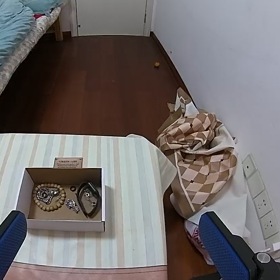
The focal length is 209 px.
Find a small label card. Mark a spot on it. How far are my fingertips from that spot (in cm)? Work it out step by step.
Where the fingertips would meet: at (113, 210), depth ≈ 12.9 cm
Small label card: at (68, 162), depth ≈ 53.7 cm
Ahead = object depth - fingertip depth = 53.7 - 12.9 = 40.8 cm
Right of the fingertips ≈ -11.6 cm
Down from the fingertips ≈ -1.4 cm
Total distance = √(ahead² + right² + down²) = √(40.8² + (-11.6)² + (-1.4)²) = 42.4 cm
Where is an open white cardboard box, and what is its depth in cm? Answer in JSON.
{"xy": [65, 225], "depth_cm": 38.5}
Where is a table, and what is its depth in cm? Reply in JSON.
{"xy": [133, 194], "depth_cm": 48.4}
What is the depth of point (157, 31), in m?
1.997
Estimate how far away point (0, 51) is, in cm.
80.1
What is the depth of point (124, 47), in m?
1.995
